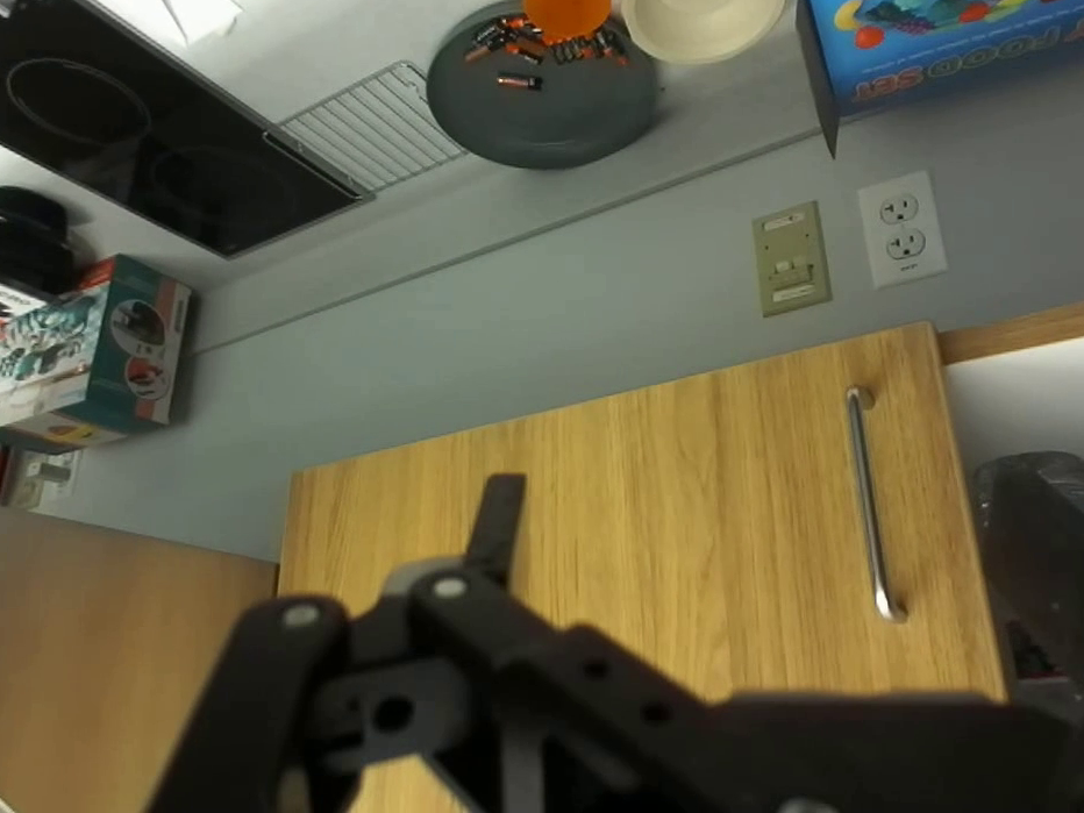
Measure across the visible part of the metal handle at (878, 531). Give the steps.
True size ≈ 10.6 cm
Endpoints: (856, 386), (892, 621)
Size in the image = sqrt((892 - 856)^2 + (621 - 386)^2) = 238 px
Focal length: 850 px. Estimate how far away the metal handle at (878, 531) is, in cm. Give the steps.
Distance from the camera = focal length * true size / size in the image = 850 * 10.6 / 238 = 37.9 cm
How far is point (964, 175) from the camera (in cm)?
81.5
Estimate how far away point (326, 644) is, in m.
0.102
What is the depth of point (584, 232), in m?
1.040
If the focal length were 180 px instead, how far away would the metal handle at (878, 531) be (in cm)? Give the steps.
Distance from the camera = focal length * true size / size in the image = 180 * 10.6 / 238 = 8.0 cm
